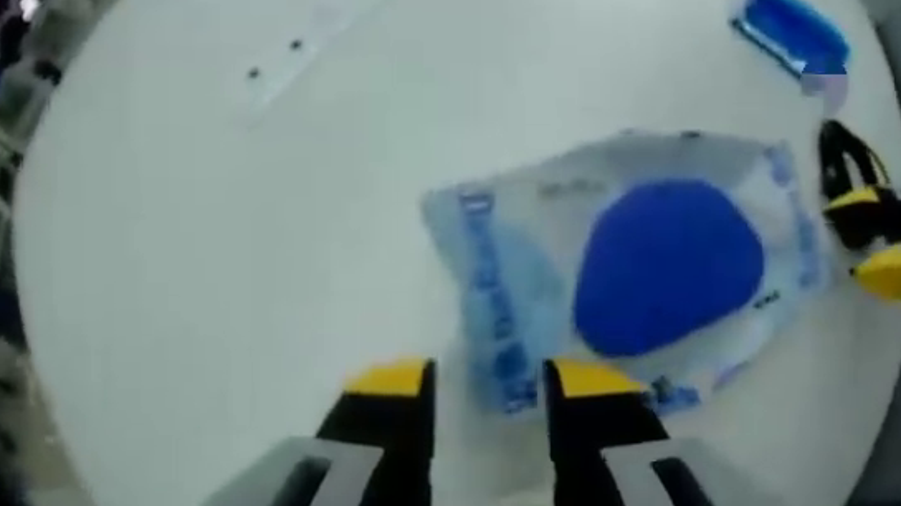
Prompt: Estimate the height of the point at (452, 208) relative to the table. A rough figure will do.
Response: 0.03 m

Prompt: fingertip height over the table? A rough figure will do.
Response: 0.02 m

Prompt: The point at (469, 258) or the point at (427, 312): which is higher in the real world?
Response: the point at (469, 258)

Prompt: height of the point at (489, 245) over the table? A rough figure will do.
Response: 0.02 m

